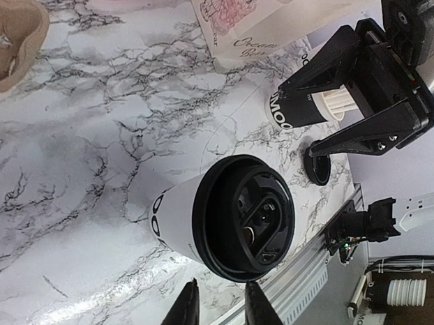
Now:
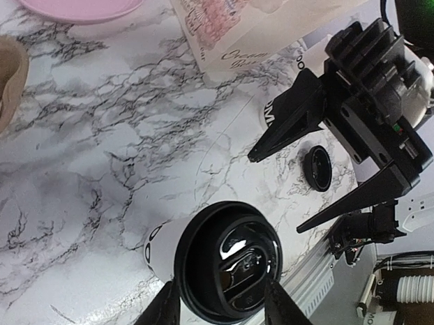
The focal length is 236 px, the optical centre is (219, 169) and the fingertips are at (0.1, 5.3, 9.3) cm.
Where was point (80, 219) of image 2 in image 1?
[83, 185]
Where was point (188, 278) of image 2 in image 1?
[208, 233]
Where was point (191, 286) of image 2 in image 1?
[211, 244]
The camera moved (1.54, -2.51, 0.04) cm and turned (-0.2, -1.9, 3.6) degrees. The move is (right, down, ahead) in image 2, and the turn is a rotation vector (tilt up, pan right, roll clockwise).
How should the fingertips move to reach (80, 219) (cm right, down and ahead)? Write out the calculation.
Match in image 1: (83, 185)
Lens distortion: too large to triangulate
Estimated depth ≈ 19.1 cm
Right of the camera ≈ -13.0 cm
Down from the camera ≈ 4.7 cm
From the fingertips = (right, down, depth) - fingertips = (-13.0, 4.7, 19.1) - (0.1, 5.3, 9.3) = (-13.1, -0.6, 9.8) cm
If I closed now, would that point be between the fingertips? no
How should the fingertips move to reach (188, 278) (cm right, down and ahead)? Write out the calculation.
Match in image 1: (208, 233)
Lens distortion: too large to triangulate
Estimated depth ≈ 12.6 cm
Right of the camera ≈ -1.8 cm
Down from the camera ≈ 6.3 cm
From the fingertips = (right, down, depth) - fingertips = (-1.8, 6.3, 12.6) - (0.1, 5.3, 9.3) = (-1.9, 1.0, 3.3) cm
If I closed now, would that point be between the fingertips? no
